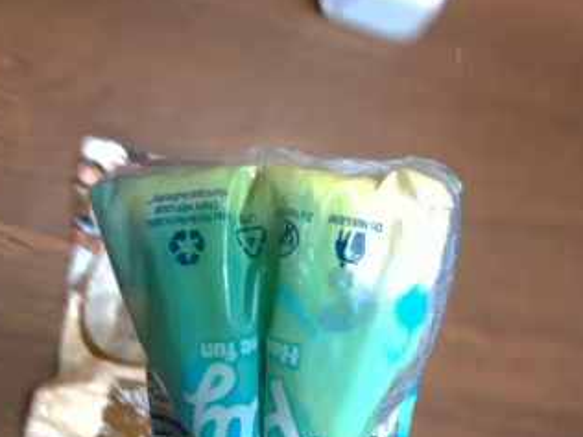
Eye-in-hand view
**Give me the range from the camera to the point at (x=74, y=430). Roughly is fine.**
38 cm

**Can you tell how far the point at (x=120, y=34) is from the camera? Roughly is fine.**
46 cm

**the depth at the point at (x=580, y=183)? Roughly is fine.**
58 cm

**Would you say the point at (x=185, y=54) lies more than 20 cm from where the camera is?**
Yep

